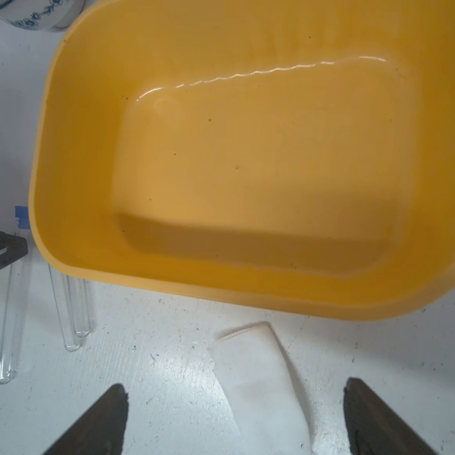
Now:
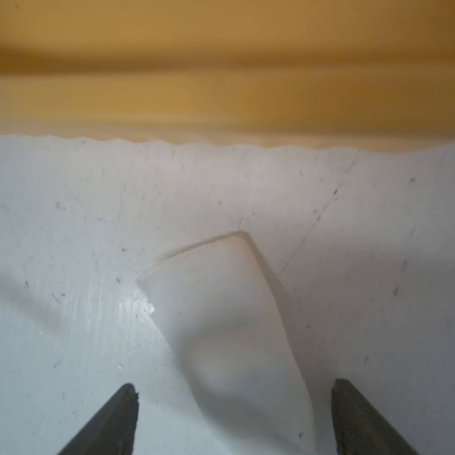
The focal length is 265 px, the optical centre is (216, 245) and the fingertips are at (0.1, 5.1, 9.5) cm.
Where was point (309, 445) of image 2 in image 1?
[307, 452]
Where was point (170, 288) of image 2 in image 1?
[226, 353]
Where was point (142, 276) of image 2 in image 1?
[208, 345]
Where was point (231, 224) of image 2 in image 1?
[260, 317]
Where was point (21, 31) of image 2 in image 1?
[151, 211]
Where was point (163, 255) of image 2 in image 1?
[221, 333]
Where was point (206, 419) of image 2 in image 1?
[244, 440]
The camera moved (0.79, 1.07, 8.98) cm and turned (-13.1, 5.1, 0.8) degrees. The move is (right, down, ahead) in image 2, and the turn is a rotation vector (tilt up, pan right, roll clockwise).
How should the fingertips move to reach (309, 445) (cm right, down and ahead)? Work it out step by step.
Same point in image 1: (307, 452)
Lens distortion: small
Without the rotation = (307, 452) rotated by (13.1, -5.1, -0.8) degrees = (273, 364)
Shift in y = 364 - 445 = -81 px
Pixels from centre = 364 - 245 = 119 px
Depth = (focal length * move down - pixels from centre * move ahead) / shift = (265 * 1.07 - 119 * 8.98) / (-81) = (283.55 - 1068.62) / (-81) = -785.07 / (-81) = 9.7 cm
Right of the camera ≈ 3.4 cm
Down from the camera ≈ 6.9 cm
Offset = (right, down, depth) - fingertips = (3.4, 6.9, 9.7) - (0.1, 5.1, 9.5) = (3.3, 1.8, 0.2) cm
Between the fingers? maybe
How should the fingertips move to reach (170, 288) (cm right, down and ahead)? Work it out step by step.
Same point in image 1: (226, 353)
Lens distortion: small
Without the rotation = (226, 353) rotated by (13.1, -5.1, -0.8) degrees = (203, 287)
Shift in x = 203 - 170 = 33 px
Pixels from centre = 203 - 216 = -13 px
Depth = (focal length * move right - pixels from centre * move ahead) / shift = (265 * 0.79 - (-13) * 8.98) / 33 = (209.35 - (-116.74)) / 33 = 326.09 / 33 = 9.9 cm
Right of the camera = (x - centre x) * depth / focal length = (170 - 216) * 9.9 / 265 = -1.7 cm
Down from the camera = (y - centre y) * depth / focal length = (288 - 245) * 9.9 / 265 = 1.6 cm
Offset = (right, down, depth) - fingertips = (-1.7, 1.6, 9.9) - (0.1, 5.1, 9.5) = (-1.8, -3.5, 0.4) cm
Between the fingers? no
